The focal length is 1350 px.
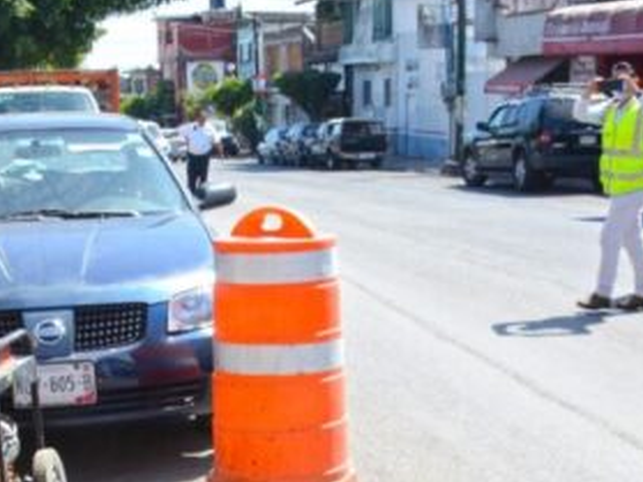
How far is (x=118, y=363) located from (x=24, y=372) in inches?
25.1

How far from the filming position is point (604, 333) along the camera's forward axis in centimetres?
917

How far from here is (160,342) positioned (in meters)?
5.87

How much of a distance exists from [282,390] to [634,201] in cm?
537

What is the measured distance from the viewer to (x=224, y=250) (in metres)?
5.17

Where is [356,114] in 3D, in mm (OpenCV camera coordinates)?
(1413, -5242, 56468)

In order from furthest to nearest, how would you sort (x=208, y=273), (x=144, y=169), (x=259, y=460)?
1. (x=144, y=169)
2. (x=208, y=273)
3. (x=259, y=460)

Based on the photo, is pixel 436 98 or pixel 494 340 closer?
pixel 494 340

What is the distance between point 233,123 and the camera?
64926mm

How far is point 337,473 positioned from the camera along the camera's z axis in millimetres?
5266

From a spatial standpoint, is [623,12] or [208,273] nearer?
[208,273]

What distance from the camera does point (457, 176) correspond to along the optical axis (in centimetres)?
3445

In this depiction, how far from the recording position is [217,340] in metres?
5.25

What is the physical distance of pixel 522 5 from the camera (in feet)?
143

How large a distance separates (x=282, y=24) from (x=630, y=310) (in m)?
68.9

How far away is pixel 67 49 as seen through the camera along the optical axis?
32.7 metres

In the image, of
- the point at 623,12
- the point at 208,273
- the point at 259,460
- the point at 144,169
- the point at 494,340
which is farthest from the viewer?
the point at 623,12

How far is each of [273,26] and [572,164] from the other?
51.2 metres

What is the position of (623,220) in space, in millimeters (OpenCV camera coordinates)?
(2172, -144, 9853)

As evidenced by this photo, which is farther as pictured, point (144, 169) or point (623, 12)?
point (623, 12)

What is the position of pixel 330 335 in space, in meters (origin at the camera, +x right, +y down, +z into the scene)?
(0.03, 0.37, 5.23)

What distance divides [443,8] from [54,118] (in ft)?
140

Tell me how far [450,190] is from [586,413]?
21.0m
